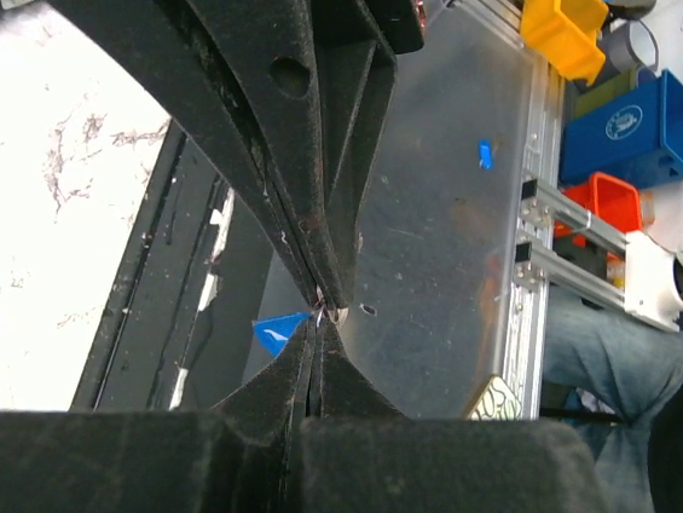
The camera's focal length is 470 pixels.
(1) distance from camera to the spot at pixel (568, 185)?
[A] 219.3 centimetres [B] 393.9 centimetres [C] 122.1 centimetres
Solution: [A]
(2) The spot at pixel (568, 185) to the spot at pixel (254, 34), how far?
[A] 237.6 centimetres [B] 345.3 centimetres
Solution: [A]
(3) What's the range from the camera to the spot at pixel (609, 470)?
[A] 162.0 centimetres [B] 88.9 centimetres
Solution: [B]
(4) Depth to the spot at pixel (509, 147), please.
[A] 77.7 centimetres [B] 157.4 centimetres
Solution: [A]
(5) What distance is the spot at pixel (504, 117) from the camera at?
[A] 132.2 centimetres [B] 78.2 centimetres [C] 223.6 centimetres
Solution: [B]
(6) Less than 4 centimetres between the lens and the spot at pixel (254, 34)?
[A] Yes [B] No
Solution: [B]
